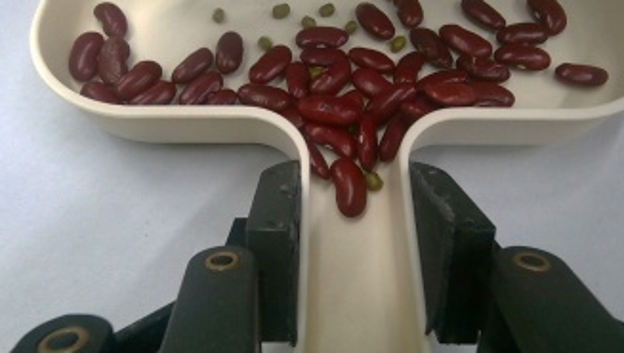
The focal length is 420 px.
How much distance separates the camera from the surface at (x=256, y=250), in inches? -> 2.7 in
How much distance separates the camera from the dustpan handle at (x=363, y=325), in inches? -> 3.5 in
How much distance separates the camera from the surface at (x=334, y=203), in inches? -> 4.0 in
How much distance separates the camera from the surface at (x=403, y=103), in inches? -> 4.4 in
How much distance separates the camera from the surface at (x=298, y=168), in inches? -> 3.6 in
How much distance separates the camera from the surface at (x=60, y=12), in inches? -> 4.6 in
